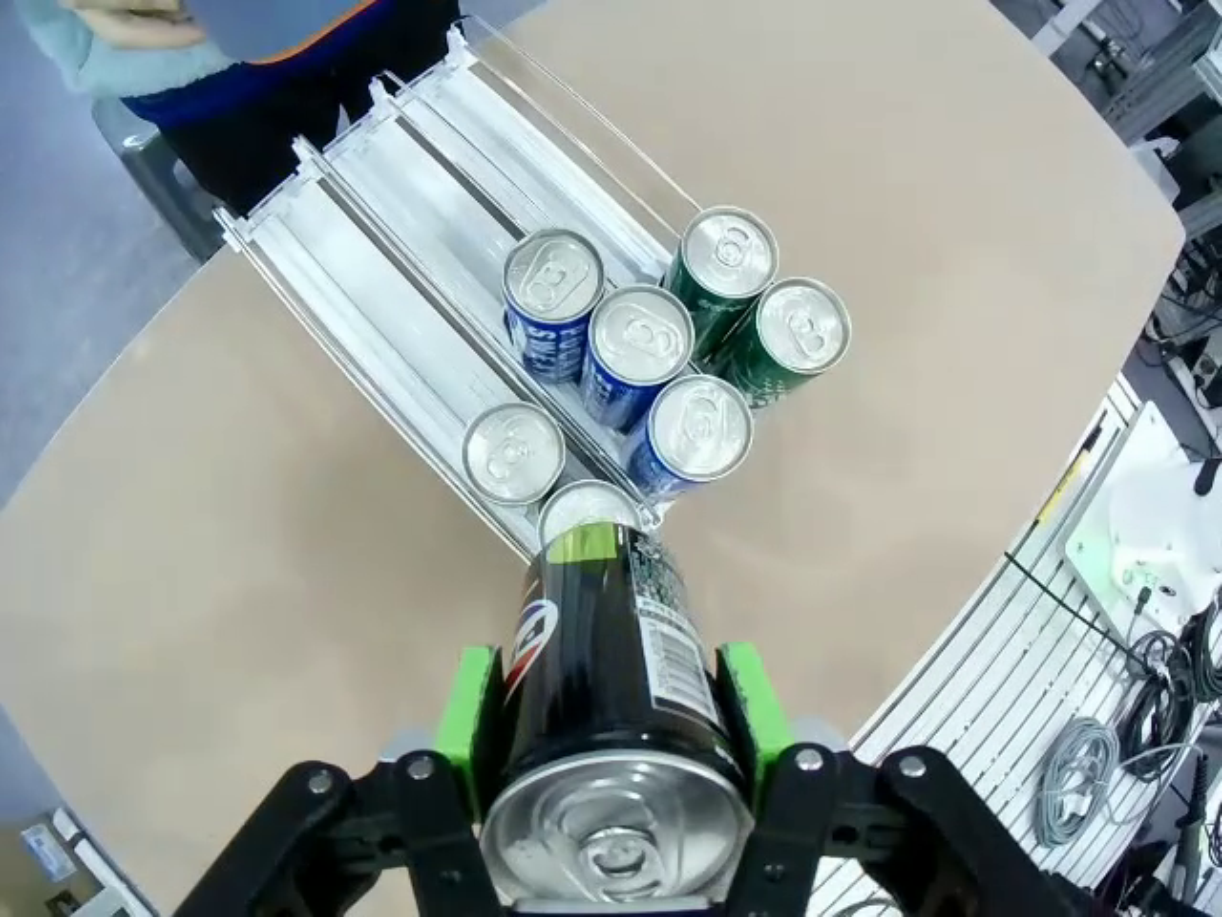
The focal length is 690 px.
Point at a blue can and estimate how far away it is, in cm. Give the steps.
Position in the image: (554, 268)
Edge pixels: (506, 306), (592, 306)
Span in the image = 592 - 506 = 86 px
Physical span ≈ 4.2 cm
Distance from the camera = focal length × physical span / span in the image = 690 × 4.2 / 86 = 33.7 cm
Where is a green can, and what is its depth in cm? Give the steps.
Position in the image: (728, 256)
Edge pixels: (680, 250), (748, 306)
Span in the image = √((748 - 680)² + (306 - 250)²) = 88 px
Physical span ≈ 4.5 cm
Distance from the camera = focal length × physical span / span in the image = 690 × 4.5 / 88 = 35.3 cm
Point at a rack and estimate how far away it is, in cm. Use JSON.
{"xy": [384, 243], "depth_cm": 46.1}
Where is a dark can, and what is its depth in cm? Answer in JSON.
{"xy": [621, 807], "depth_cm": 10.2}
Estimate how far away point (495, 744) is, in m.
0.123
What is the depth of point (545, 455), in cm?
33.6
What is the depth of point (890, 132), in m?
0.516
